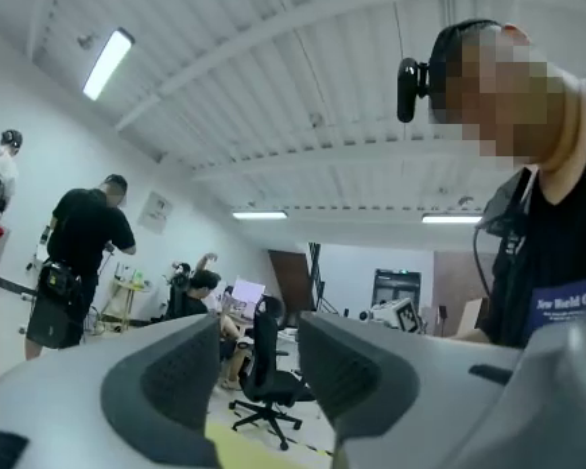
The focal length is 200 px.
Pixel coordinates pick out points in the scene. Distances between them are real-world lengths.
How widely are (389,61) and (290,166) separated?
154.0 centimetres

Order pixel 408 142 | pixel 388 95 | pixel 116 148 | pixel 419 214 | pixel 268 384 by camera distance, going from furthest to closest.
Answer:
pixel 419 214, pixel 116 148, pixel 408 142, pixel 388 95, pixel 268 384

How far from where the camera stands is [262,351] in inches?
56.59

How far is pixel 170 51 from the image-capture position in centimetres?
124.2

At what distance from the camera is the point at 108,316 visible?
199.3cm

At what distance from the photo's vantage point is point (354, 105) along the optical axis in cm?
168.7

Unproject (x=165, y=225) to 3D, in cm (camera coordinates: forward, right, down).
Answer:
(293.8, -209.2, -11.2)

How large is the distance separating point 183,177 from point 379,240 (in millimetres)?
3727

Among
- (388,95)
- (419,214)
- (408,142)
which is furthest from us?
(419,214)

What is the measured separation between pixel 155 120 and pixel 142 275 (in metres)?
2.166

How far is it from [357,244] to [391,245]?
1.989ft

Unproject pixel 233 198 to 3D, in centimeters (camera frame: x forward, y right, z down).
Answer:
(410.5, -123.8, -74.8)

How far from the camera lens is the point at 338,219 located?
3.638 m

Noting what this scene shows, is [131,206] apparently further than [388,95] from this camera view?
Yes

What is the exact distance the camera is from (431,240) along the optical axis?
3.293 metres

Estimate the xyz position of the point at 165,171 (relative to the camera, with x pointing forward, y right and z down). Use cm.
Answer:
(289.9, -214.1, -104.3)

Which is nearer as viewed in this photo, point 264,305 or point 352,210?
point 264,305

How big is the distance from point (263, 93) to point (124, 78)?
68.54 inches

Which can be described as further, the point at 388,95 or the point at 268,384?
the point at 388,95

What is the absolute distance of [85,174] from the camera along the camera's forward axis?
1831mm

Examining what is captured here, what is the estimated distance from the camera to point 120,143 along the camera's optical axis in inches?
87.80

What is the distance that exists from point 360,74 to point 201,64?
135.0cm

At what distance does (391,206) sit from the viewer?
3.221 m
